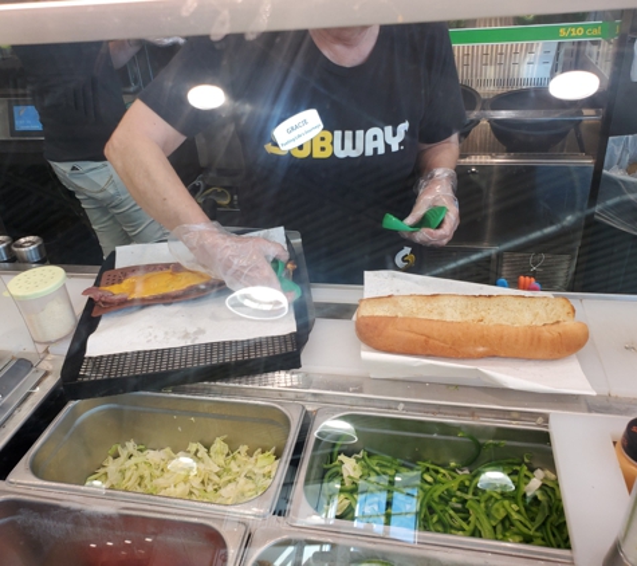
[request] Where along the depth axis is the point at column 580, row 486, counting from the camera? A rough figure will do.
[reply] 774 mm
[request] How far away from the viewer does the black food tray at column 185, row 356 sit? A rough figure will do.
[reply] 934 mm
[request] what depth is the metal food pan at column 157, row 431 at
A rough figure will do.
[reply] 967 mm
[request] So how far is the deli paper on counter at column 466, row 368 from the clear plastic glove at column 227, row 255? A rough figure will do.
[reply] 356 mm
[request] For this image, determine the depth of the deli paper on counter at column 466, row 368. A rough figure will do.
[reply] 888 mm
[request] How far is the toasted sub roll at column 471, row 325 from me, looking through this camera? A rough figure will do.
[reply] 897 mm
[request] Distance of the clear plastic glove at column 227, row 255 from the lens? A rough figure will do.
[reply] 1015 mm
